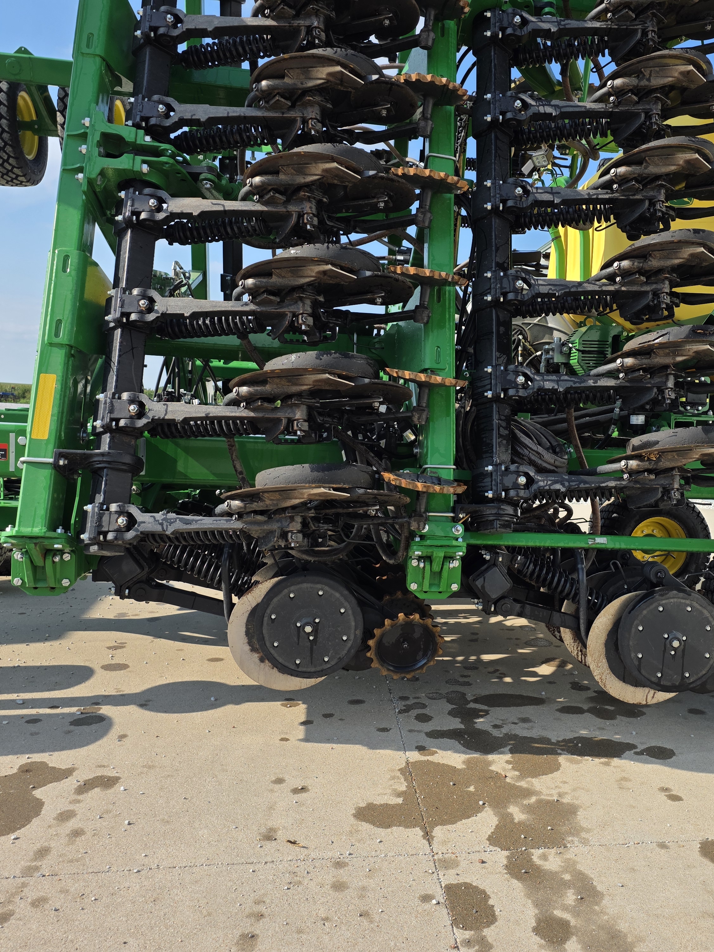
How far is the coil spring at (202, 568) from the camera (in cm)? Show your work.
Edges: (154, 548), (252, 575)
Actual span ≈ 39.3 cm
Span in the image = √((252 − 154)² + (575 − 548)²) = 102 px
Focal length ≈ 840 px
Depth = focal length × actual span ÷ span in the image = 840 × 39.3 ÷ 102 = 323.6 cm
